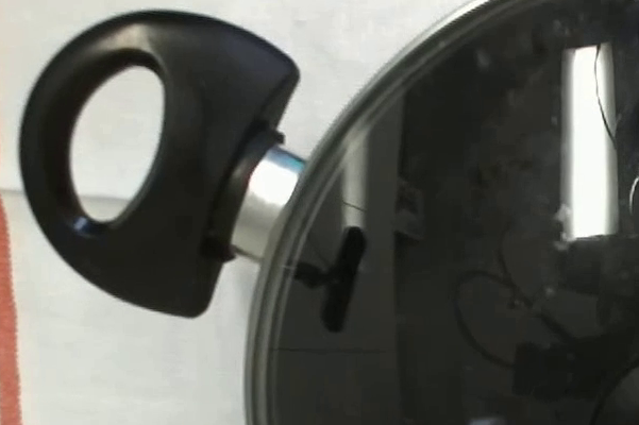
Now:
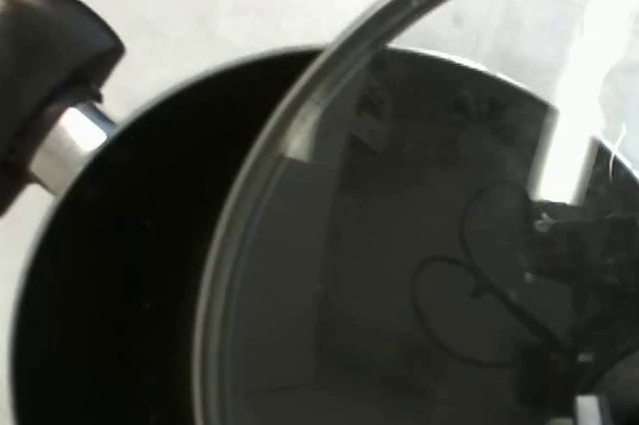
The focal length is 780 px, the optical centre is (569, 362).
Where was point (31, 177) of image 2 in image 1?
[233, 252]
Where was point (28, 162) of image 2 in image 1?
[229, 233]
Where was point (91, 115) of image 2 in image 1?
[281, 159]
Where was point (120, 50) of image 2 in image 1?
[295, 77]
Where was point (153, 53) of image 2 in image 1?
hidden
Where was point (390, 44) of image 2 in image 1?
out of view
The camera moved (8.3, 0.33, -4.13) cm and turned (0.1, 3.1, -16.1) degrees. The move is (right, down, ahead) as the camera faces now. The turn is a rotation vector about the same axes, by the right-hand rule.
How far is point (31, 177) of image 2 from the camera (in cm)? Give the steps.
Match in image 1: (233, 252)
Lens distortion: small
With the camera's turn undone = (233, 252) rotated by (-0.1, -3.1, 16.1) degrees = (227, 154)
Parallax in x = 227 - 31 = 196 px
Pixels from centre = 227 - 569 = -342 px
Depth = (focal length · move right - pixels from centre · move ahead) / parallax = (780 · 8.3 - (-342) · (-4.13)) / 196 = (6474 - 1412.46) / 196 = 5061.54 / 196 = 25.8 cm
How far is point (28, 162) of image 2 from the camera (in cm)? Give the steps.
Match in image 1: (229, 233)
Lens distortion: small
With the camera's turn undone = (229, 233) rotated by (-0.1, -3.1, 16.1) degrees = (229, 134)
Parallax in x = 229 - 28 = 201 px
Pixels from centre = 229 - 569 = -340 px
Depth = (focal length · move right - pixels from centre · move ahead) / parallax = (780 · 8.3 - (-340) · (-4.13)) / 201 = (6474 - 1404.2) / 201 = 5069.8 / 201 = 25.2 cm
